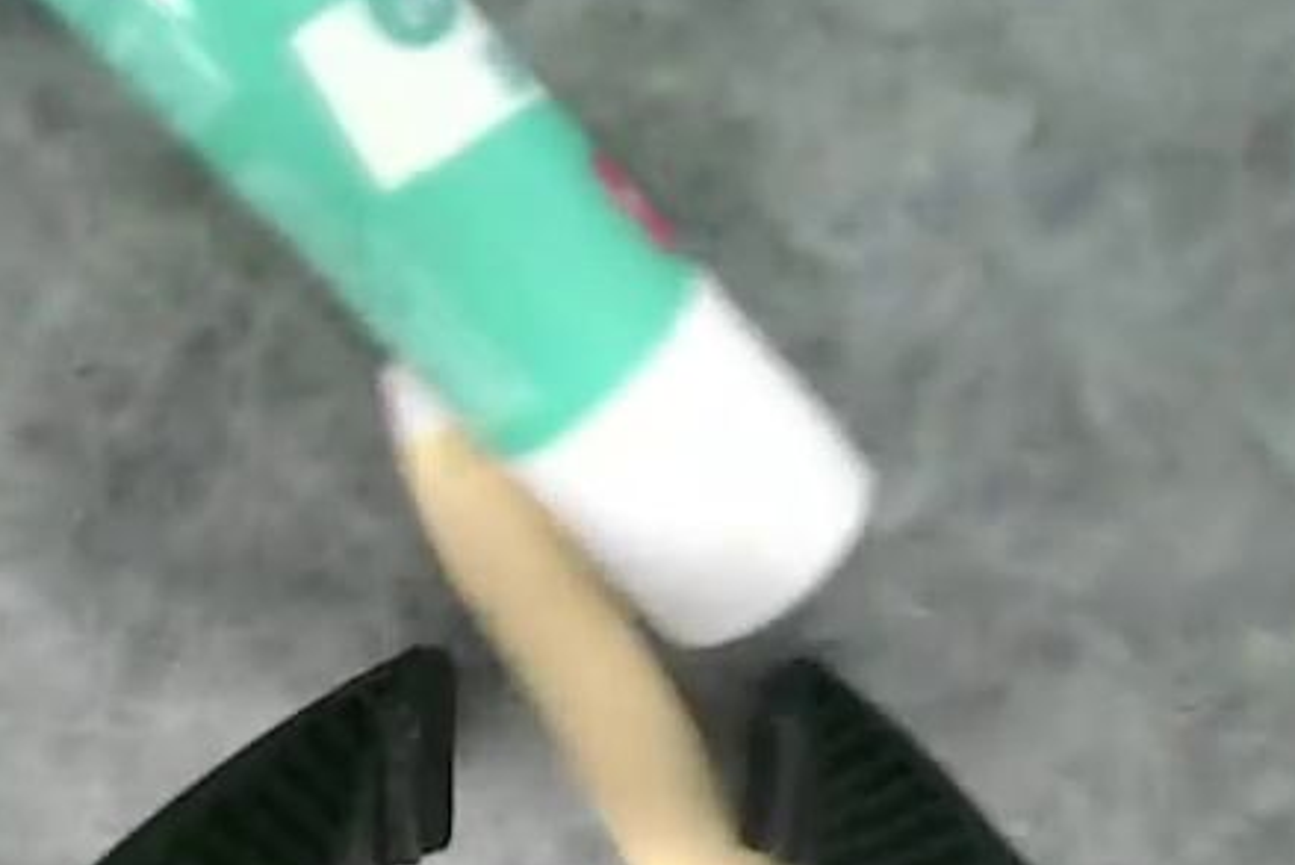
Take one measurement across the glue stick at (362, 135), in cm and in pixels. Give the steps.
Physical size ≈ 2.0 cm
Edges: (272, 225), (482, 18)
Apparent size = √((482 − 272)² + (225 − 18)²) = 295 px
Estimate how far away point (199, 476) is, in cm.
11.4
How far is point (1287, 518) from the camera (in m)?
0.114
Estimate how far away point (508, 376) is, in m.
0.093
